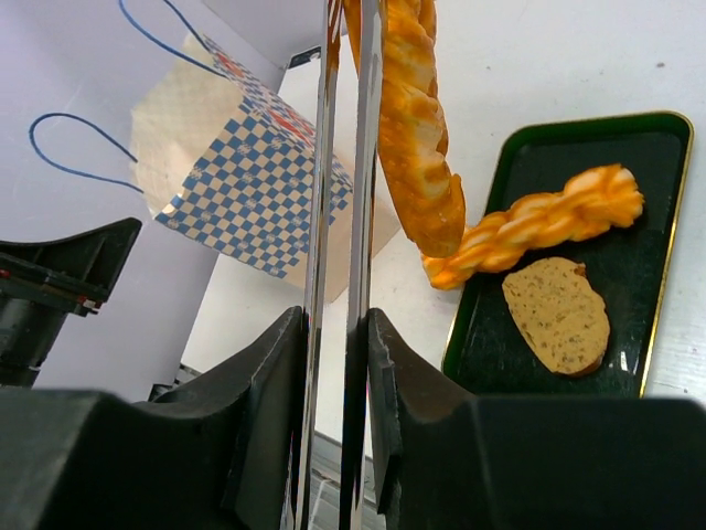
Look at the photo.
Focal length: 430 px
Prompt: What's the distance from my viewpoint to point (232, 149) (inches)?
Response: 16.6

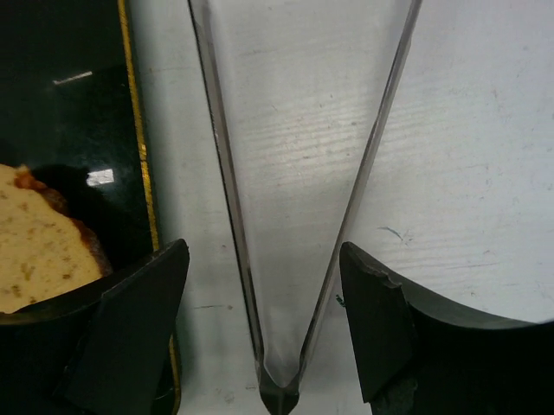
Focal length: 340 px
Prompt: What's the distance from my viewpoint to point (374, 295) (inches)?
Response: 3.9

